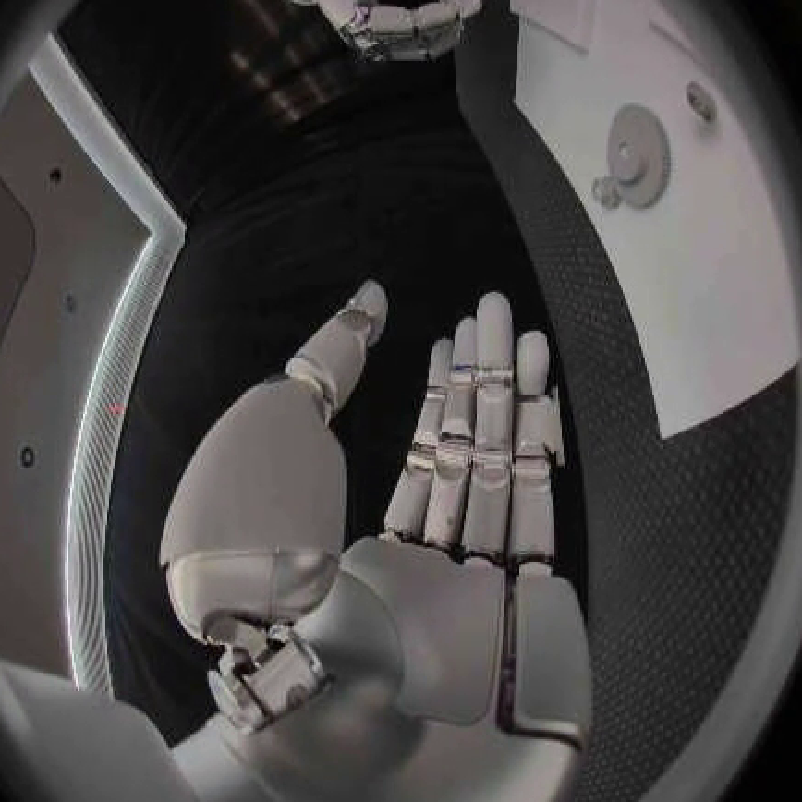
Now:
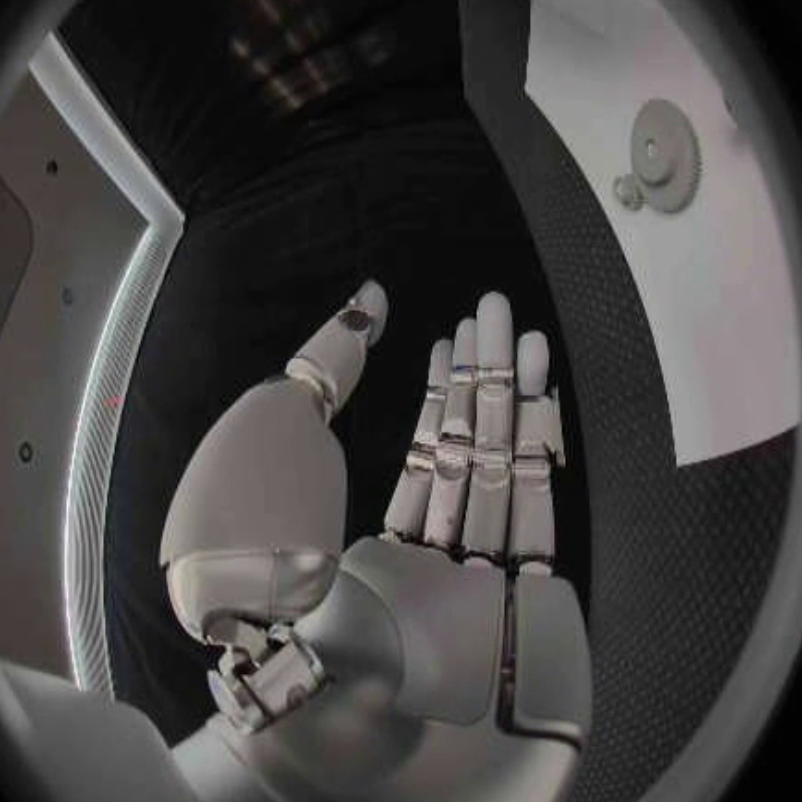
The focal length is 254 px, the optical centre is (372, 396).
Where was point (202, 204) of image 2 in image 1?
[203, 214]
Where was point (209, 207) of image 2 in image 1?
[210, 218]
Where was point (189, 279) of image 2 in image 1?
[190, 288]
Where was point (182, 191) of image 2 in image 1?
[183, 201]
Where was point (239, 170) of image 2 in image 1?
[239, 181]
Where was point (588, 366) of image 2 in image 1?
[576, 356]
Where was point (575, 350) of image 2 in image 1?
[564, 342]
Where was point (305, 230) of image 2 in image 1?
[306, 239]
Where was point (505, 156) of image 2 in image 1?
[496, 163]
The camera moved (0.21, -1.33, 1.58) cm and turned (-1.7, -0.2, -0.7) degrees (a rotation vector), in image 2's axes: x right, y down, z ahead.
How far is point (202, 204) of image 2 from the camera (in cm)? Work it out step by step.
In image 1: (203, 214)
Lens distortion: too large to triangulate
Estimated depth ≈ 122.5 cm
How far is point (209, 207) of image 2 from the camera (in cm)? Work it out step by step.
In image 1: (210, 218)
Lens distortion: too large to triangulate
Estimated depth ≈ 116.1 cm
